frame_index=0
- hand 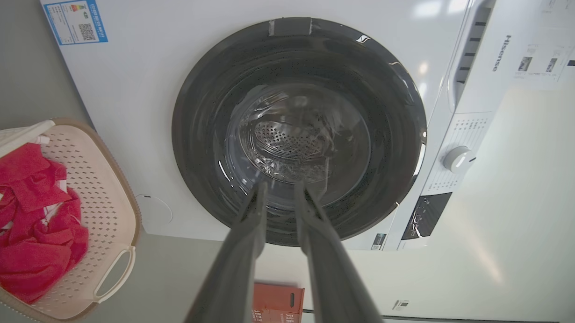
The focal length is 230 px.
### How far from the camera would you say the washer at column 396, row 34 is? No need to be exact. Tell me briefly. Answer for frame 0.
Roughly 0.42 m.

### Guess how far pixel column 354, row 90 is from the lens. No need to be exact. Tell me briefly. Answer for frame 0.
0.44 m or so.

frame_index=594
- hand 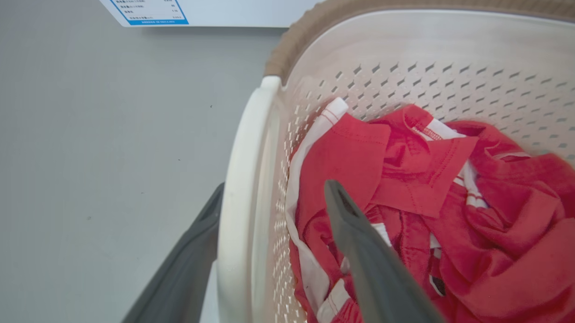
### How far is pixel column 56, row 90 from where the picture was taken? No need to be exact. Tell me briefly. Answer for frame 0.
0.47 m.

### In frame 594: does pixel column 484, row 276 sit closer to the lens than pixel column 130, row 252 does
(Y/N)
Y

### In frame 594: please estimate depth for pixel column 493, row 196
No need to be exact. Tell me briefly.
That's 0.19 m.

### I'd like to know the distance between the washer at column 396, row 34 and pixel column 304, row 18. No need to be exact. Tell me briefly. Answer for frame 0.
It comes to 0.17 m.

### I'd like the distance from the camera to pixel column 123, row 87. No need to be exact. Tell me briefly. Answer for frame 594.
Maybe 0.28 m.

